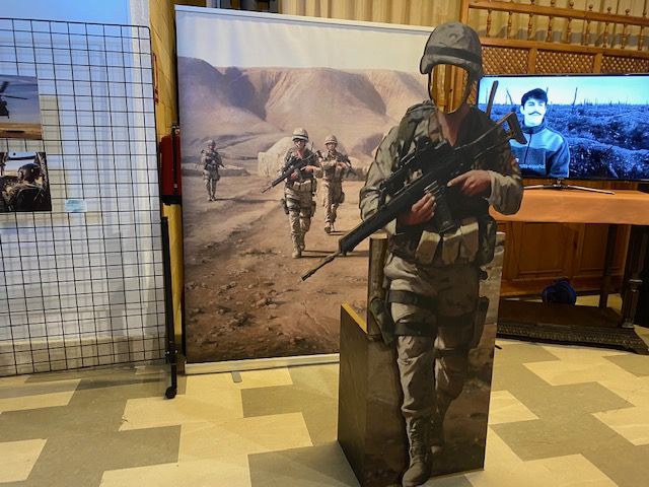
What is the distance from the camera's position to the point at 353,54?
8.84ft

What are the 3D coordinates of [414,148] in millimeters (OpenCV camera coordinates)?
(315, -332, 1758)

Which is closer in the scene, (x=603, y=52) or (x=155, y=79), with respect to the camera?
(x=155, y=79)

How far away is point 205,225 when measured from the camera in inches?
104

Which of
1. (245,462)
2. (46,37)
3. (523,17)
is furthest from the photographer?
(523,17)

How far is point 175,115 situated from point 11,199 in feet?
4.96

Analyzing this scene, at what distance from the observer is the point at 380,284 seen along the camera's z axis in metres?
1.75

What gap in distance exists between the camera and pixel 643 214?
300 centimetres

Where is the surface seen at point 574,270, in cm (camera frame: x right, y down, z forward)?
(218, 23, 438)

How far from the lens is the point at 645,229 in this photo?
325 centimetres

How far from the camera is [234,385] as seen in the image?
2.69 m

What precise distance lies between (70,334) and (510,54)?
3489 mm

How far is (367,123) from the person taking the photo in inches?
110

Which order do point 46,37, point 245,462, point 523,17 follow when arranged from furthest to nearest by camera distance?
point 523,17 → point 46,37 → point 245,462

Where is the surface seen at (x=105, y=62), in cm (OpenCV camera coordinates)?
(-110, -91, 253)

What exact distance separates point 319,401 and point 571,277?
9.56ft

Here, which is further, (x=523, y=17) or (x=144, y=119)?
(x=523, y=17)

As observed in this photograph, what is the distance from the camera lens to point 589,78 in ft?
10.7

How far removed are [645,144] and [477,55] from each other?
217 centimetres

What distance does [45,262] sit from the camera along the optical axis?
2.65 metres

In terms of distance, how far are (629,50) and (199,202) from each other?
11.8ft

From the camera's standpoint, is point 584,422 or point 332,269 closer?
point 584,422

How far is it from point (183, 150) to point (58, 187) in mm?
692
